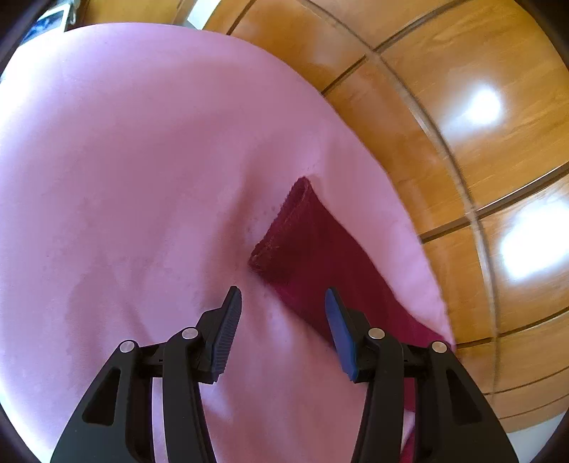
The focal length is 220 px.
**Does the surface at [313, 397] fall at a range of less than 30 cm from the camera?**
Yes.

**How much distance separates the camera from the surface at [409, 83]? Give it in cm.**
The camera is separated from the surface at [409, 83] by 29.9 cm.

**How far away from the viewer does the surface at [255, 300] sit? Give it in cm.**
From the lens, the surface at [255, 300] is about 14.8 cm away.

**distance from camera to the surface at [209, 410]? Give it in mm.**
The camera sees the surface at [209, 410] at a depth of 99 mm.

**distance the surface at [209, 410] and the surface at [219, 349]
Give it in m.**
In the real scene, the surface at [209, 410] and the surface at [219, 349] are separated by 0.074 m, point to point.

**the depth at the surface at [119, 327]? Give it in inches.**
The surface at [119, 327] has a depth from the camera of 3.5 in.

